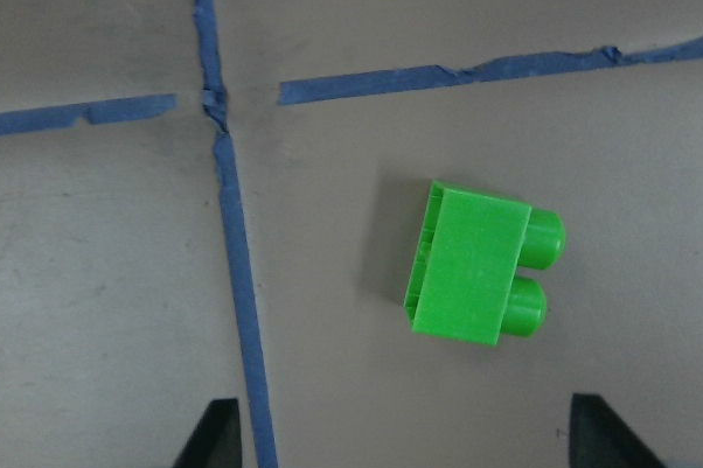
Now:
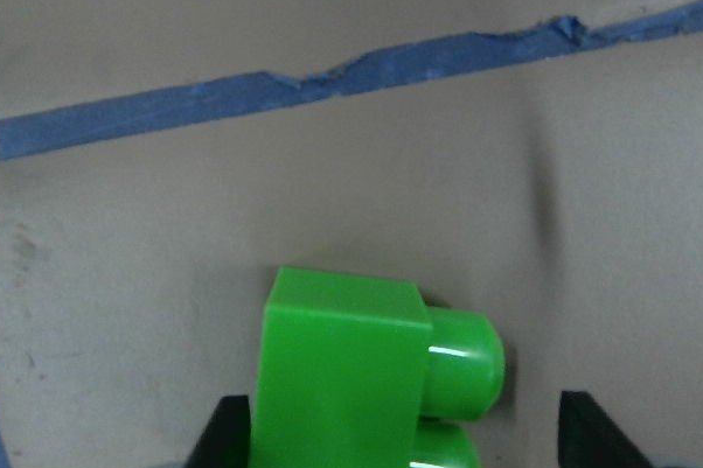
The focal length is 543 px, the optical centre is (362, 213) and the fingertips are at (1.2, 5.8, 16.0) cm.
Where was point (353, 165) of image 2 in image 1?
[482, 122]
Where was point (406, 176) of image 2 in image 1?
[512, 132]
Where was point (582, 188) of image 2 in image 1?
[611, 146]
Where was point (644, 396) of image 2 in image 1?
[641, 276]
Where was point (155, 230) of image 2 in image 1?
[365, 151]
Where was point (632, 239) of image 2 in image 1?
[639, 178]
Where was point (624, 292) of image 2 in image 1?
[633, 210]
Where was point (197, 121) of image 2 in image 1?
[396, 91]
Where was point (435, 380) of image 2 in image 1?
[527, 243]
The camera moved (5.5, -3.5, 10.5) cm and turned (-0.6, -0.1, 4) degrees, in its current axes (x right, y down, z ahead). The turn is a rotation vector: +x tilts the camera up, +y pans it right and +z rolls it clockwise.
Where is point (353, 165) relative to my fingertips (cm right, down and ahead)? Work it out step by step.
Match in image 1: (482, 122)
Lens distortion: small
With the camera's turn undone = (482, 122) rotated by (0.6, 0.1, -4) degrees = (476, 108)
Disparity in x = 476 − 353 = 123 px
Pixels from centre = 476 − 362 = 114 px
Depth = (focal length × move right − pixels from centre × move ahead) / disparity = (543 × 5.5 − 114 × 10.5) / 123 = (2986.5 − 1197) / 123 = 1789.5 / 123 = 14.5 cm
Right of the camera = (x − centre x) × depth / focal length = (353 − 362) × 14.5 / 543 = -0.2 cm
Down from the camera = (y − centre y) × depth / focal length = (165 − 213) × 14.5 / 543 = -1.3 cm
From the fingertips = (right, down, depth) − fingertips = (-0.2, -1.3, 14.5) − (1.2, 5.8, 16.0) = (-1.4, -7.1, -1.5) cm
Is that point where the fingertips would close? no
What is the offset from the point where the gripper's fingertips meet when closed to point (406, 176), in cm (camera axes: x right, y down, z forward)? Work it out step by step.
Match in image 1: (512, 132)
Lens distortion: small
With the camera's turn undone = (512, 132) rotated by (0.6, 0.1, -4) degrees = (507, 116)
Disparity in x = 507 − 406 = 101 px
Pixels from centre = 507 − 362 = 145 px
Depth = (focal length × move right − pixels from centre × move ahead) / disparity = (543 × 5.5 − 145 × 10.5) / 101 = (2986.5 − 1522.5) / 101 = 1464 / 101 = 14.5 cm
Right of the camera = (x − centre x) × depth / focal length = (406 − 362) × 14.5 / 543 = 1.2 cm
Down from the camera = (y − centre y) × depth / focal length = (176 − 213) × 14.5 / 543 = -1.0 cm
From the fingertips = (right, down, depth) − fingertips = (1.2, -1.0, 14.5) − (1.2, 5.8, 16.0) = (0.0, -6.8, -1.5) cm
Is that point where the fingertips would close? no
